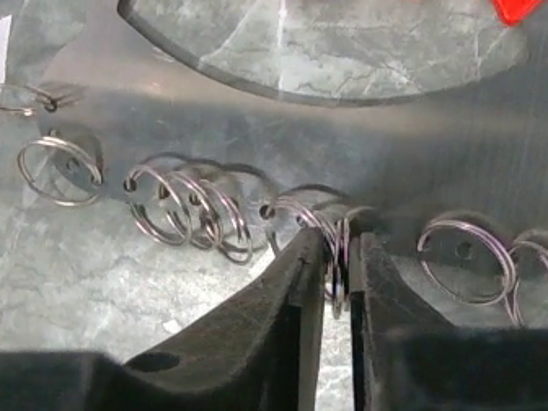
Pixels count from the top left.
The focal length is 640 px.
* **point x=480, y=178 depth value:** 14.6 cm
* **Euclidean point x=163, y=356–point x=452, y=397:** 5.4 cm
* **point x=343, y=57 depth from viewpoint:** 15.3 cm
* **camera-nearest of point x=535, y=147 and point x=452, y=397:** point x=452, y=397
* **point x=323, y=92 → point x=343, y=57 length:** 1.0 cm
* **depth at point x=323, y=92:** 15.7 cm
* **point x=163, y=356 depth (from camera):** 8.1 cm
